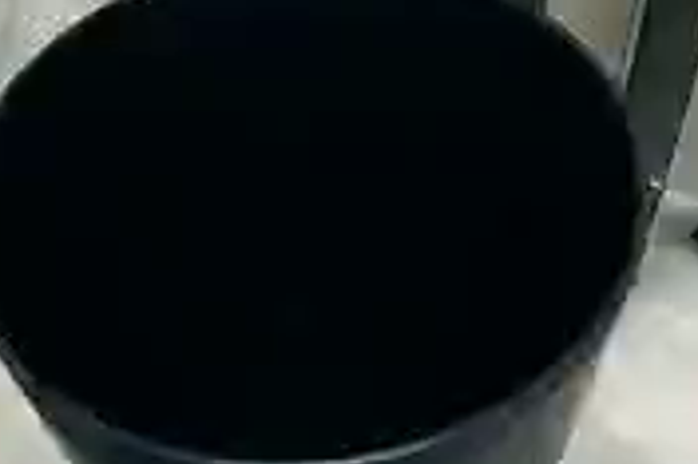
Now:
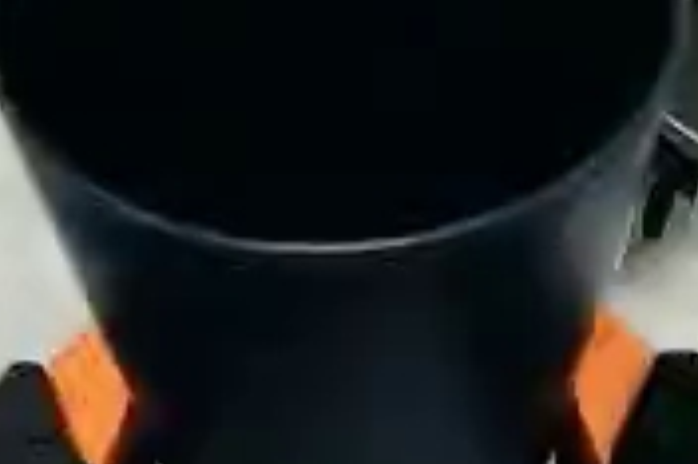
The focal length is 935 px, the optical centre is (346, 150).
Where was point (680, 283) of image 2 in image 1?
[638, 324]
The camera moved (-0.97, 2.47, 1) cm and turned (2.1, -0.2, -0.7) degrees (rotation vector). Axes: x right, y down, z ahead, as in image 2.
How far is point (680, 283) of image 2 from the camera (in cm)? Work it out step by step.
Match in image 1: (638, 324)
Lens distortion: small
Without the rotation = (638, 324) rotated by (-2.1, 0.2, 0.7) degrees = (641, 364)
Shift in y = 364 - 283 = 81 px
Pixels from centre = 364 - 150 = 214 px
Depth = (focal length * move down - pixels from centre * move ahead) / shift = (935 * 2.47 - 214 * 1) / 81 = (2309.45 - 214) / 81 = 2095.45 / 81 = 25.9 cm
